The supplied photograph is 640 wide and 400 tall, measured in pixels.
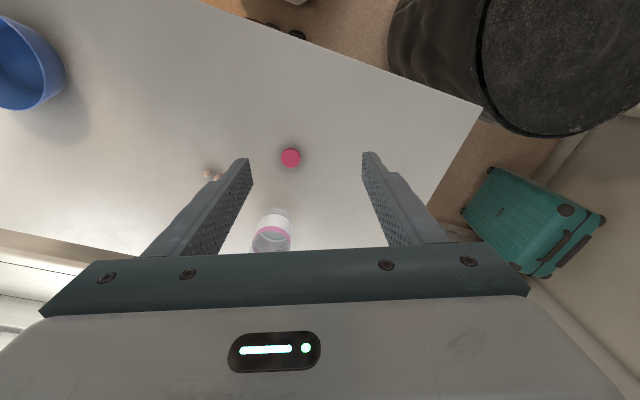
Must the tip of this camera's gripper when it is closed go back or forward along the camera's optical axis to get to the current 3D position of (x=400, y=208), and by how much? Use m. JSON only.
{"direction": "back", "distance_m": 0.085}

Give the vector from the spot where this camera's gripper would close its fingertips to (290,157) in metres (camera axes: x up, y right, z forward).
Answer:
(0.046, -0.039, 0.214)

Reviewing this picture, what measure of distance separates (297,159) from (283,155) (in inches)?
0.96

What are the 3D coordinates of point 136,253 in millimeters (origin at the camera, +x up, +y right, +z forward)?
(-114, -391, 528)

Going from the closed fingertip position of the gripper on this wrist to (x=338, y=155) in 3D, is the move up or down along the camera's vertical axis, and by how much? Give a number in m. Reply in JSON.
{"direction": "up", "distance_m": 0.052}

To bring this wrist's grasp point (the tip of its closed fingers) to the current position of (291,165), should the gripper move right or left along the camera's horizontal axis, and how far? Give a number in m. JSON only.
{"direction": "left", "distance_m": 0.038}

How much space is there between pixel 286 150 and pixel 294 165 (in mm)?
29

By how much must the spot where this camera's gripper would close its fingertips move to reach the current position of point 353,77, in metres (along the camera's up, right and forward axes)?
(0.160, 0.062, 0.169)

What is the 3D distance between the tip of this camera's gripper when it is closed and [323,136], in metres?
0.226

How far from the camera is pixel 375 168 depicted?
0.168 m

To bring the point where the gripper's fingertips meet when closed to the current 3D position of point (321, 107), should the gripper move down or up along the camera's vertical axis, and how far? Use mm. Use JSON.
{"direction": "up", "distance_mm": 121}

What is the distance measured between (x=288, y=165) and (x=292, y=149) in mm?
29

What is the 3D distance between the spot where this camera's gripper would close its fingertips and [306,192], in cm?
26.1

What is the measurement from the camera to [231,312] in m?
0.060

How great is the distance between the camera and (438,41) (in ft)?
2.306

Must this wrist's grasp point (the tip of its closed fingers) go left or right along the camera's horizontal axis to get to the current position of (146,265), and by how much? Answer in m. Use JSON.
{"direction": "left", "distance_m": 0.043}

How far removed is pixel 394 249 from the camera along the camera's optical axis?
7.9cm

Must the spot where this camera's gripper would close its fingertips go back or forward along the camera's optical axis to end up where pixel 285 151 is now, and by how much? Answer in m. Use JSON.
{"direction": "forward", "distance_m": 0.209}

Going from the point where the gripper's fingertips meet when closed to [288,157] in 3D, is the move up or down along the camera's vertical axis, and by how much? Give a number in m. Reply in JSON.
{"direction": "up", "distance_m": 0.046}

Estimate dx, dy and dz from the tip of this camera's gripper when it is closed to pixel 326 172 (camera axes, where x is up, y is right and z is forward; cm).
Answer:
(2.4, 2.3, 24.2)
